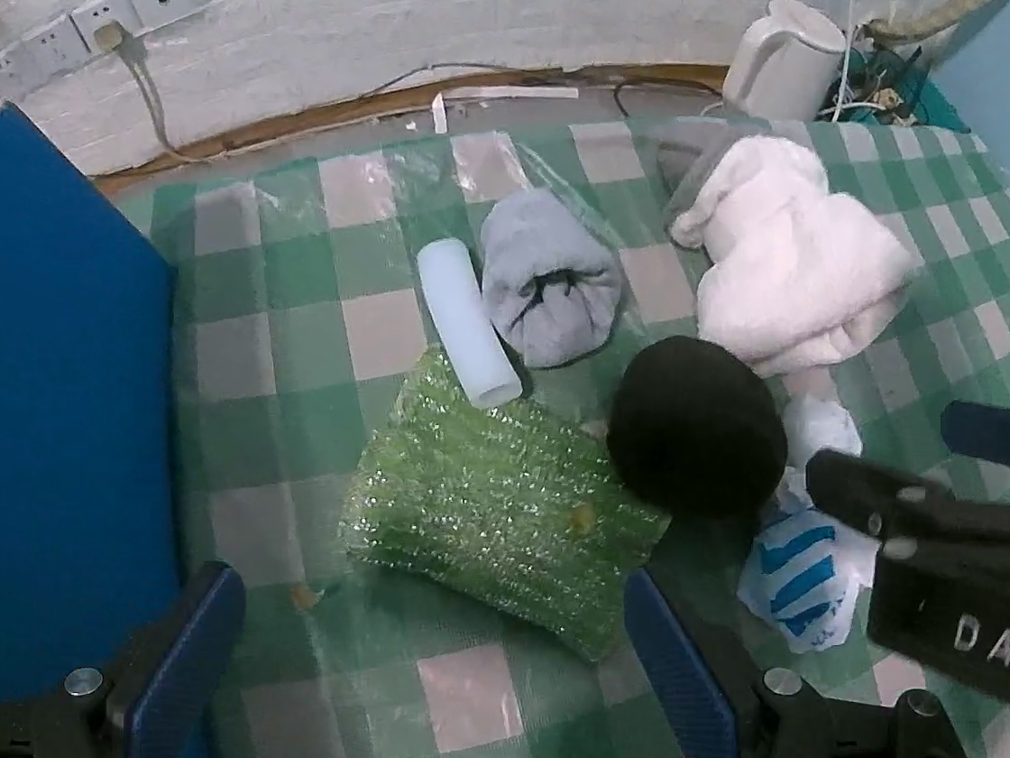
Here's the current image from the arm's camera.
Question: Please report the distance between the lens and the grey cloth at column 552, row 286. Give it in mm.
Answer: 189 mm.

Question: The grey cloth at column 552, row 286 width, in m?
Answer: 0.063 m.

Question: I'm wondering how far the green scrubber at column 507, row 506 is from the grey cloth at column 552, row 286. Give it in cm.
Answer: 7.8 cm.

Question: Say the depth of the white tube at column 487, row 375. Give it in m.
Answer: 0.189 m.

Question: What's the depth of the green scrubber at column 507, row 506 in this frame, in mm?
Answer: 181 mm.

